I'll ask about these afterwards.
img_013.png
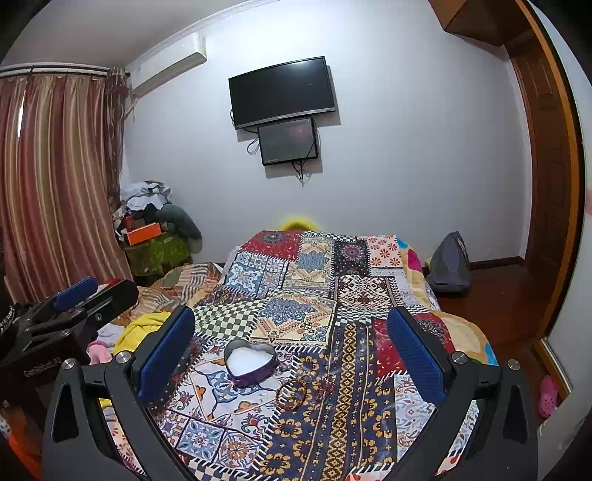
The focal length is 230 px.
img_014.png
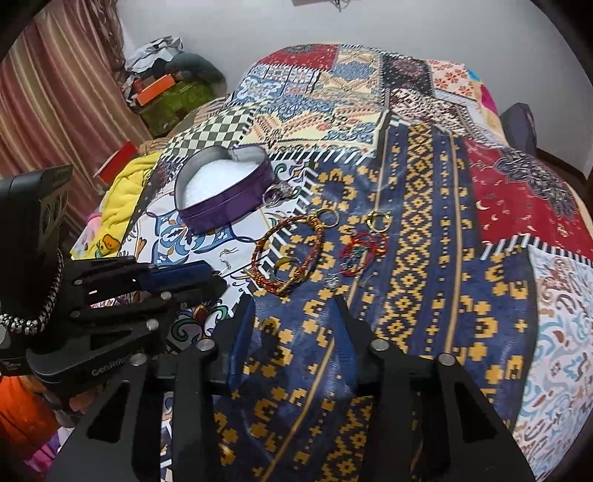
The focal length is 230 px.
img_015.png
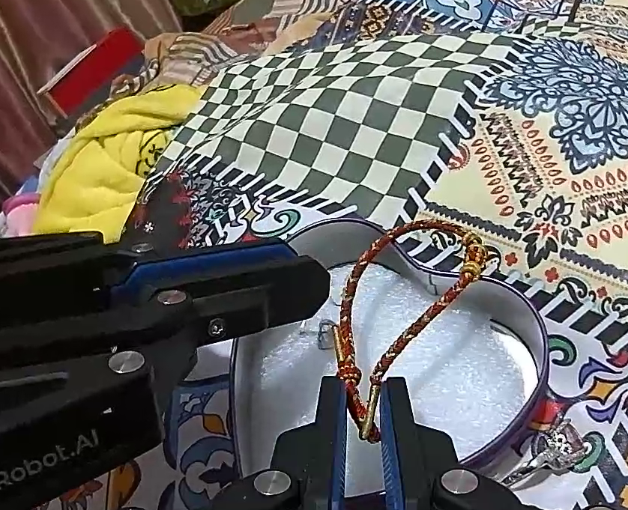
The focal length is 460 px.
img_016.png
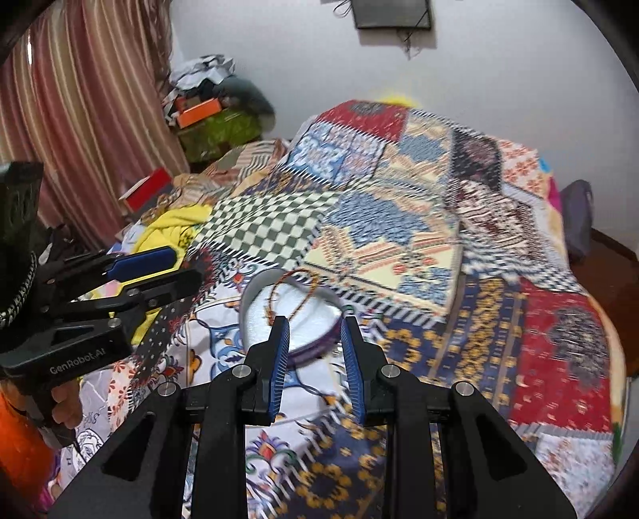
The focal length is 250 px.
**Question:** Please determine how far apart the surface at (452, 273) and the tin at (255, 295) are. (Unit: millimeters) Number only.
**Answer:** 208

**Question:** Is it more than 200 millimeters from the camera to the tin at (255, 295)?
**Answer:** Yes.

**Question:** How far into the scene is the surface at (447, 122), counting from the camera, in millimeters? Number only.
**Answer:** 554

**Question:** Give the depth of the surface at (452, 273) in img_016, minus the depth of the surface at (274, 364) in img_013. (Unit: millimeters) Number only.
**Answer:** -146

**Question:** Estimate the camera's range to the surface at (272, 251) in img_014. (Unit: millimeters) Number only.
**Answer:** 173

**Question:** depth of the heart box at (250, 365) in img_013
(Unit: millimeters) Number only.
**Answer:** 368

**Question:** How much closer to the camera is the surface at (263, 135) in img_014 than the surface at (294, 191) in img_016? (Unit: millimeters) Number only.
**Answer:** 274

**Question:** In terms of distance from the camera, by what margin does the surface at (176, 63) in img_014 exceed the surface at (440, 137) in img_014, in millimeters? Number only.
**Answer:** 871

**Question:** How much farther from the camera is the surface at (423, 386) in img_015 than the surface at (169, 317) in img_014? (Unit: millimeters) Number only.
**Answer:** 22

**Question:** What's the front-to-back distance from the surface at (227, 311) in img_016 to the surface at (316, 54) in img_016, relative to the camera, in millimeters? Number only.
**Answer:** 789

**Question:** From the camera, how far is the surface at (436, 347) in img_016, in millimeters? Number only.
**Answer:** 197

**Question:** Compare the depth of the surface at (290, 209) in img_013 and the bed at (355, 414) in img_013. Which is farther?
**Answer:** surface at (290, 209) in img_013

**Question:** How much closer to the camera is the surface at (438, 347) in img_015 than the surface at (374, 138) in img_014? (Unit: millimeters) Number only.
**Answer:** 49

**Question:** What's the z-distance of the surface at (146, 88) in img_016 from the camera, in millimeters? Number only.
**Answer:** 1146

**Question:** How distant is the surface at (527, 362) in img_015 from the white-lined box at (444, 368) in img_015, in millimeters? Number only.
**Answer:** 25

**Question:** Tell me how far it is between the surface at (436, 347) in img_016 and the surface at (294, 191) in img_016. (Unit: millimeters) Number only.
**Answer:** 428

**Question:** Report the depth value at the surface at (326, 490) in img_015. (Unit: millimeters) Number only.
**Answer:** 74

